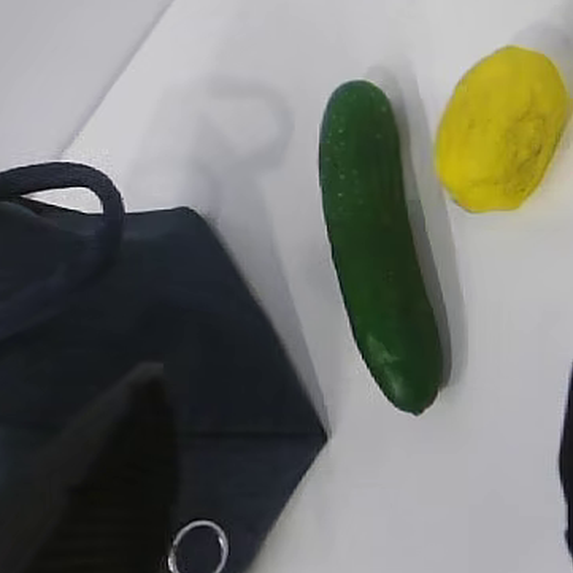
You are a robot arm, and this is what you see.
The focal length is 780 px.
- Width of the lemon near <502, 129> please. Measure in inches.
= 1.9
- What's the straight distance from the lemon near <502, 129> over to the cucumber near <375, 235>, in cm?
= 8.5
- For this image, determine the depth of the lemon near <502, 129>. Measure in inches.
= 11.9
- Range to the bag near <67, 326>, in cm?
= 35.7
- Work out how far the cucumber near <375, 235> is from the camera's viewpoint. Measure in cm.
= 35.9
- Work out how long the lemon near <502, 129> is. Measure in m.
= 0.067
